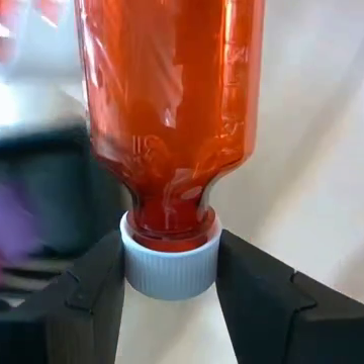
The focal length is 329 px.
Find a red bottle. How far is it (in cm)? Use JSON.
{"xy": [169, 92], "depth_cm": 7.3}
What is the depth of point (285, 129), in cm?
18.7
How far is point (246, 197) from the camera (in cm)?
20.3
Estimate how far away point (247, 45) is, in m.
0.074
